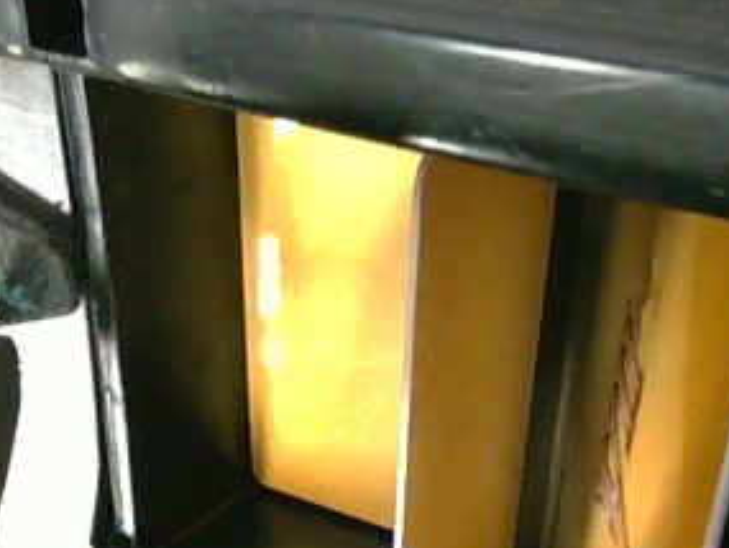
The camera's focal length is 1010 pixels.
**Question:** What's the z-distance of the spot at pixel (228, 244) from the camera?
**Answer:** 0.147 metres.

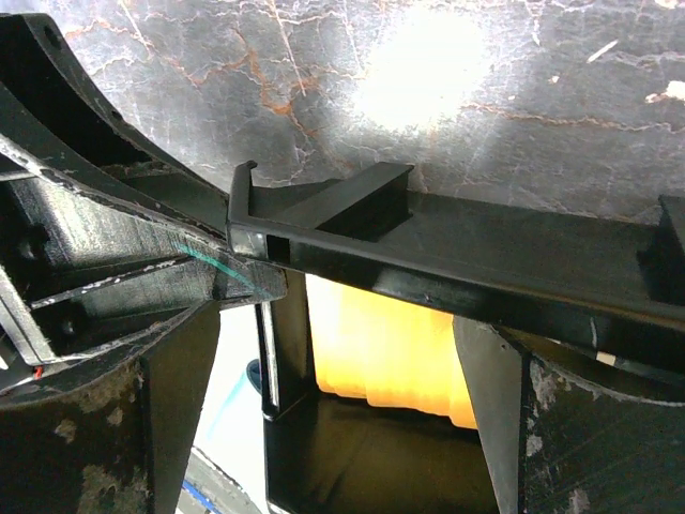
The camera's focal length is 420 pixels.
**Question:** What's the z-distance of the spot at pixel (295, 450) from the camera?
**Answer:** 0.172 metres.

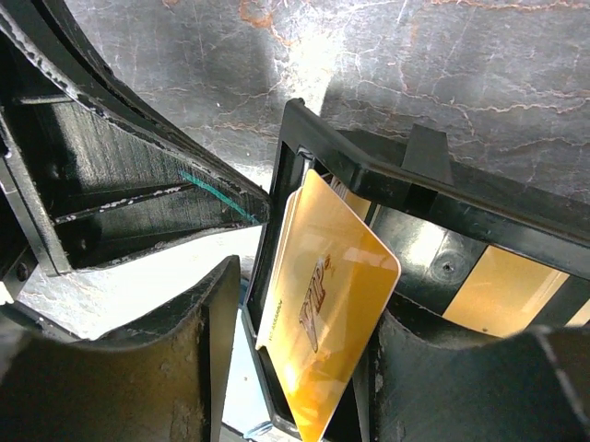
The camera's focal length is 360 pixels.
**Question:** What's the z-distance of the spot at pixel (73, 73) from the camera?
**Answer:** 0.108 metres.

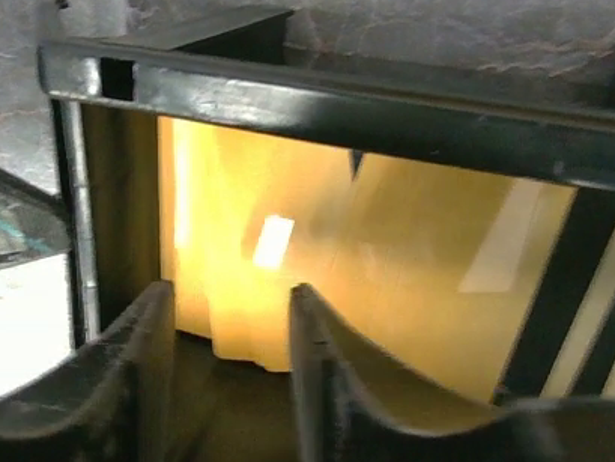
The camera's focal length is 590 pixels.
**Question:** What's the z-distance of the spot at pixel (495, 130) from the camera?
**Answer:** 0.084 metres.

